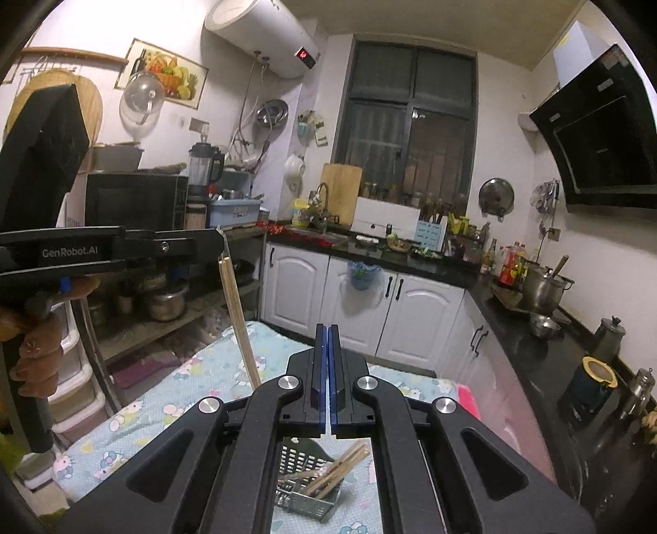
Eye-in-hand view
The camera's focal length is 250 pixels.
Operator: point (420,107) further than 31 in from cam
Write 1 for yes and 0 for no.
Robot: 1
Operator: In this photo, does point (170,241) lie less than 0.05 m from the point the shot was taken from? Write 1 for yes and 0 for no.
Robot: 0
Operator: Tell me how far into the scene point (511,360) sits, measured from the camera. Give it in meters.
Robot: 0.565 m
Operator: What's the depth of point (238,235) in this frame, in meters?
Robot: 1.277 m
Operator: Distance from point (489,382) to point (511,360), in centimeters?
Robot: 17.1 cm
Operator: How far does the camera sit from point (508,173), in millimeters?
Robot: 1463 mm
